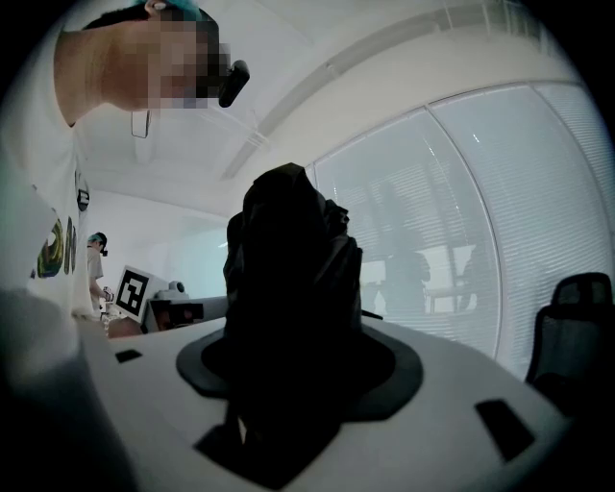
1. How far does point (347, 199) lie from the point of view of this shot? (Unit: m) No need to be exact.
roughly 1.09 m
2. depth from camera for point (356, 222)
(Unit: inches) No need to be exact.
roughly 40 in
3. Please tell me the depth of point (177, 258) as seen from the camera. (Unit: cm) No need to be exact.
roughly 198 cm
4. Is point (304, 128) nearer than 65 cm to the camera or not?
no
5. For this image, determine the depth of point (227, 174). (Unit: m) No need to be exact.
roughly 2.64 m
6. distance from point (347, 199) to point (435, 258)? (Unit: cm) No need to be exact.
roughly 73 cm
